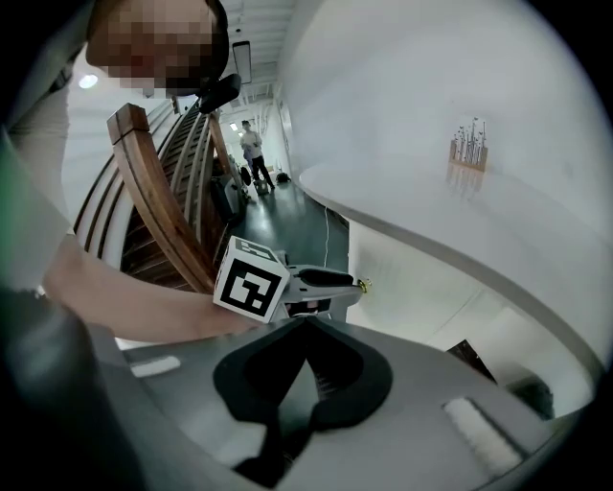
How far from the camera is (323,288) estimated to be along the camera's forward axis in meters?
0.192

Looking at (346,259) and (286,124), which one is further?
(286,124)

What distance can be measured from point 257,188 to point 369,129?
3085mm

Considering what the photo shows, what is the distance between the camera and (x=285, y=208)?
7.455 ft

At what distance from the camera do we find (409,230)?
6.4cm

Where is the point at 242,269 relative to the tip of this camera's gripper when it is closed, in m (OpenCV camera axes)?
(-0.055, -0.029, 0.028)

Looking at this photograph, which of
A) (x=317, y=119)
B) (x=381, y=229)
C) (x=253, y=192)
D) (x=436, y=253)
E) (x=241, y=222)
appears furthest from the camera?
(x=253, y=192)

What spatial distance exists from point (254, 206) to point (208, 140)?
139.3 centimetres

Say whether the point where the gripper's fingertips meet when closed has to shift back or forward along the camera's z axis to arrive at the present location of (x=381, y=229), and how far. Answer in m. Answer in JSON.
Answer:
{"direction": "back", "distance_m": 0.029}

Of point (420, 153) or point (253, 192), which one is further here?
point (253, 192)

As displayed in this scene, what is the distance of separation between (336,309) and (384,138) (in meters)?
0.882

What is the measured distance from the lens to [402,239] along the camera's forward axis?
0.224 feet

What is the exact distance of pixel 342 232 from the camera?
1450 mm

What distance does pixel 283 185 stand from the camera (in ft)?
11.919

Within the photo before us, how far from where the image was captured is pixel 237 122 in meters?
3.709

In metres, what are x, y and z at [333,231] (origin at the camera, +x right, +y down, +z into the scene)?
(0.292, -0.143, 1.501)

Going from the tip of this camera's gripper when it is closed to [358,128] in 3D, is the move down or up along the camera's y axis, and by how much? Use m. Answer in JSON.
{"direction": "up", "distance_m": 0.824}

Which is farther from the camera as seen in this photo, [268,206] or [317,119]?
[268,206]

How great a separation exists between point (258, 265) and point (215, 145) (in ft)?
9.311

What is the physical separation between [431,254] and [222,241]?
1.838 metres

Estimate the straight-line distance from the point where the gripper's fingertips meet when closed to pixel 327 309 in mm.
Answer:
94

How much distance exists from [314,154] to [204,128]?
5.020 ft

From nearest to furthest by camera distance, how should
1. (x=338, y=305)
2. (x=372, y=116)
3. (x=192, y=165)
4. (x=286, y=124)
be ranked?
(x=338, y=305)
(x=372, y=116)
(x=192, y=165)
(x=286, y=124)

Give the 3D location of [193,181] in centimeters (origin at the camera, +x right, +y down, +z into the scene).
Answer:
(-98.1, -55.6, 102.2)

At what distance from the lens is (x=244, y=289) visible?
0.137 m

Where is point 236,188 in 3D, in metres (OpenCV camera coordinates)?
(-1.111, -0.901, 2.083)

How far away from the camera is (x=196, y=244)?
79.9 centimetres
